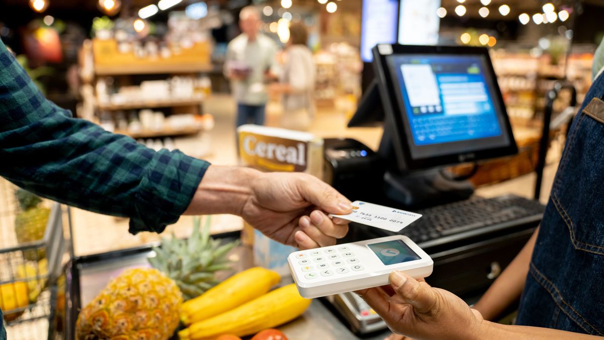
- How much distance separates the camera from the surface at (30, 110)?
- ~0.936 meters.
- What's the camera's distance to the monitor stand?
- ~1.287 meters.
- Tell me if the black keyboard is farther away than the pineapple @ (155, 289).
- Yes.
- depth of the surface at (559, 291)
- ~0.871 meters.
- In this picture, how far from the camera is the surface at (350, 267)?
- ~0.754 meters.
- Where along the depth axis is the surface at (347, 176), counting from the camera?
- ~1.229 meters.
